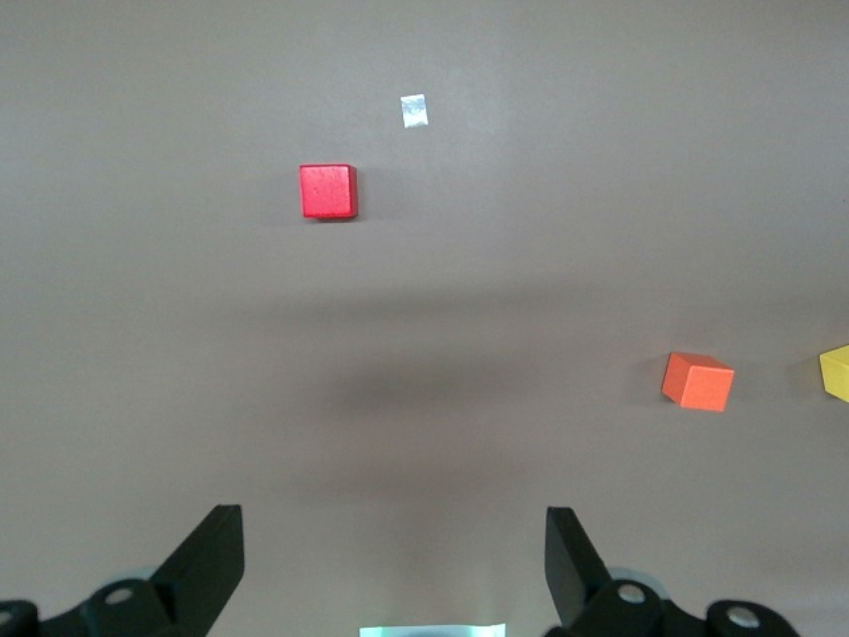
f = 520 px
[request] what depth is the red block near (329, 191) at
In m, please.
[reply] Close to 0.494 m.
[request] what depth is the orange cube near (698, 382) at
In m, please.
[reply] Close to 0.548 m.
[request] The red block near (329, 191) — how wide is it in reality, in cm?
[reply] It's about 5.5 cm across.
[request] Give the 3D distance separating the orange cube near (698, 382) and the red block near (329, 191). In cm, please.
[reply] About 43.2 cm apart.
